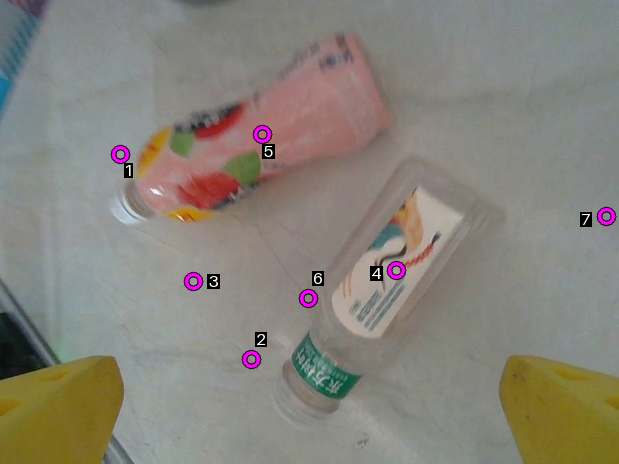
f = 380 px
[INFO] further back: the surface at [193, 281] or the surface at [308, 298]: the surface at [193, 281]
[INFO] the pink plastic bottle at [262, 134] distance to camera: 22.1 cm
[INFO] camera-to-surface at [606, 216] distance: 19.6 cm
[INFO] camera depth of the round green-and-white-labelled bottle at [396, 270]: 18.2 cm
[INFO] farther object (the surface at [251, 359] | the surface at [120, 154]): the surface at [120, 154]
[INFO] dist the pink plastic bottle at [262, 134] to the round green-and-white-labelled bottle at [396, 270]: 10.9 cm
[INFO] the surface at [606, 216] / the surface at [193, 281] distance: 27.6 cm
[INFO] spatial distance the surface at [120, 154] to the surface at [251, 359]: 22.3 cm
